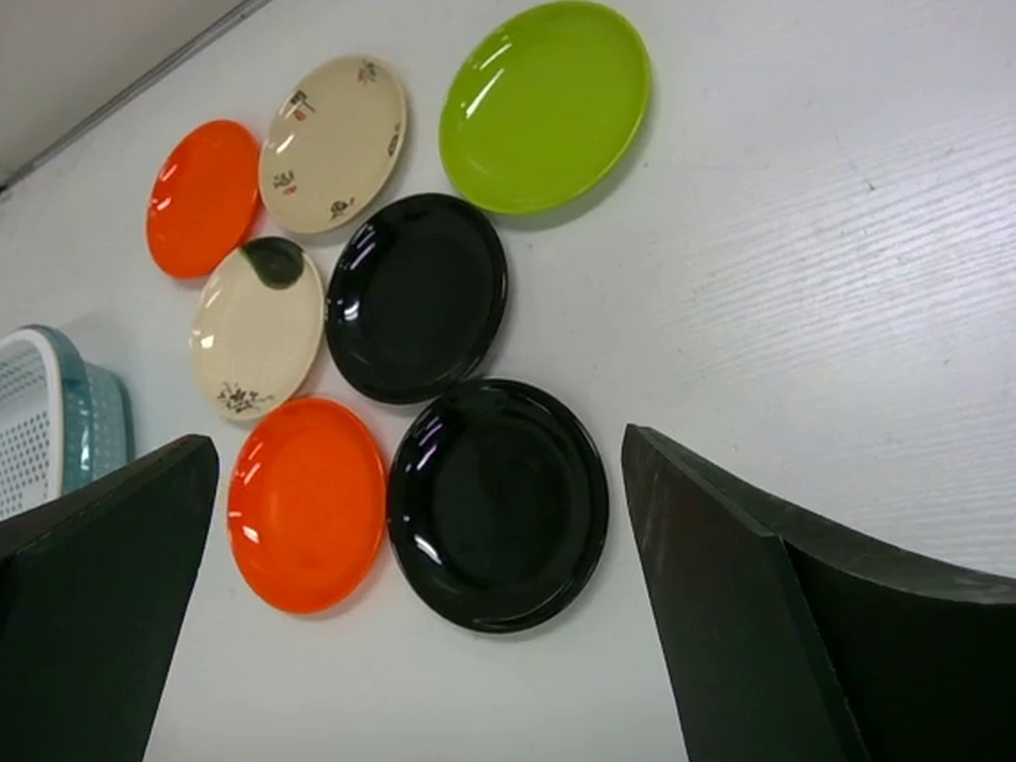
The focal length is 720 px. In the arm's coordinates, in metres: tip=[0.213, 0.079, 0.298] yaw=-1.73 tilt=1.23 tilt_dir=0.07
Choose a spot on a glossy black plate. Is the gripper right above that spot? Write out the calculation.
Glossy black plate: pixel (498, 489)
Where the gripper would land: (719, 516)
Gap right in the image ≈ -0.126 m
Gap up in the image ≈ 0.022 m
Image right, in the arm's axes = (cos(yaw), sin(yaw)) = (cos(-1.73), sin(-1.73)) = (-0.159, -0.987)
Image up, in the arm's axes = (-sin(yaw), cos(yaw)) = (0.987, -0.159)
Move = gap right × image right + gap up × image up = -0.126 × (-0.159, -0.987) + 0.022 × (0.987, -0.159) = (0.042, 0.121) m
New position = tip + move = (0.213, 0.079) + (0.042, 0.121) = (0.255, 0.200) m
Distance to move = √(0.042² + 0.121²) = 0.128 m
Lined up (within 0.02 m)? 0.128 ≥ 0.02, so no
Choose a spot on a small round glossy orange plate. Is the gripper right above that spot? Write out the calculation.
Small round glossy orange plate: pixel (308, 492)
Where the gripper would land: (719, 516)
Gap right in the image ≈ -0.282 m
Gap up in the image ≈ 0.030 m
Image right, in the arm's axes = (cos(yaw), sin(yaw)) = (cos(-1.73), sin(-1.73)) = (-0.159, -0.987)
Image up, in the arm's axes = (-sin(yaw), cos(yaw)) = (0.987, -0.159)
Move = gap right × image right + gap up × image up = -0.282 × (-0.159, -0.987) + 0.030 × (0.987, -0.159) = (0.074, 0.274) m
New position = tip + move = (0.213, 0.079) + (0.074, 0.274) = (0.287, 0.353) m
Distance to move = √(0.074² + 0.274²) = 0.284 m
Lined up (within 0.02 m)? 0.284 ≥ 0.02, so no
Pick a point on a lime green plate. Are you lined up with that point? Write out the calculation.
Lime green plate: pixel (544, 107)
Where the gripper would land: (719, 516)
Gap right in the image ≈ -0.078 m
Gap up in the image ≈ 0.270 m
Image right, in the arm's axes = (cos(yaw), sin(yaw)) = (cos(-1.73), sin(-1.73)) = (-0.159, -0.987)
Image up, in the arm's axes = (-sin(yaw), cos(yaw)) = (0.987, -0.159)
Move = gap right × image right + gap up × image up = -0.078 × (-0.159, -0.987) + 0.270 × (0.987, -0.159) = (0.279, 0.034) m
New position = tip + move = (0.213, 0.079) + (0.279, 0.034) = (0.492, 0.113) m
Distance to move = √(0.279² + 0.034²) = 0.281 m
Lined up (within 0.02 m)? 0.281 ≥ 0.02, so no
